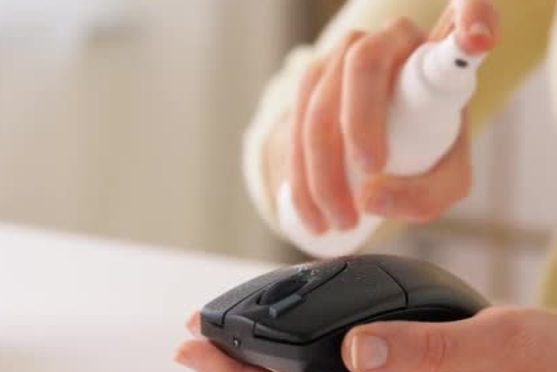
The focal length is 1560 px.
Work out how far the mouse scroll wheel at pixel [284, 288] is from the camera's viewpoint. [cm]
Roughly 59.0 cm from the viewpoint.

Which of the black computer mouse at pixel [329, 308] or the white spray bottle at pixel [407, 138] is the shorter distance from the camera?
The nearer one is the black computer mouse.

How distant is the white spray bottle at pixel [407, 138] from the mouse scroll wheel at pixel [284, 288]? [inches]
Close to 7.0 in.

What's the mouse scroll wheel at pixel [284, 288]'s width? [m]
Maybe 0.007 m.

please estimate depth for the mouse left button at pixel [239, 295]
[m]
Its depth is about 0.599 m.

